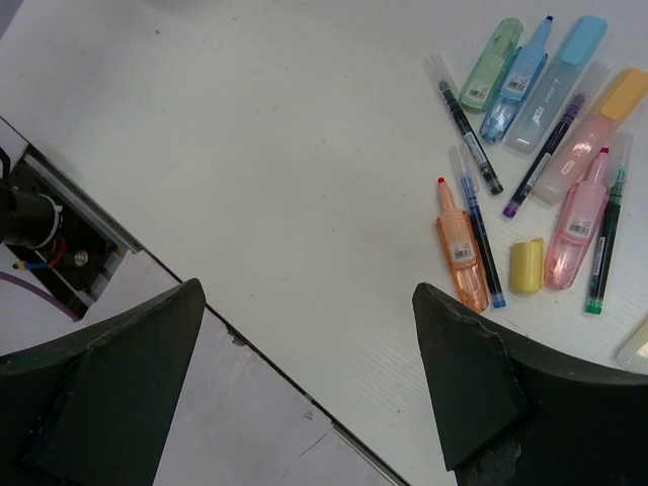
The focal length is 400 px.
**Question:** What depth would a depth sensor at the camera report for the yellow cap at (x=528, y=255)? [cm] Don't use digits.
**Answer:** thirty centimetres

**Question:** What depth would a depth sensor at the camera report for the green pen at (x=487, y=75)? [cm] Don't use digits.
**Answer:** thirty-three centimetres

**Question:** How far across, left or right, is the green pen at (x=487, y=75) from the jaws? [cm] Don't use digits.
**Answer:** fourteen centimetres right

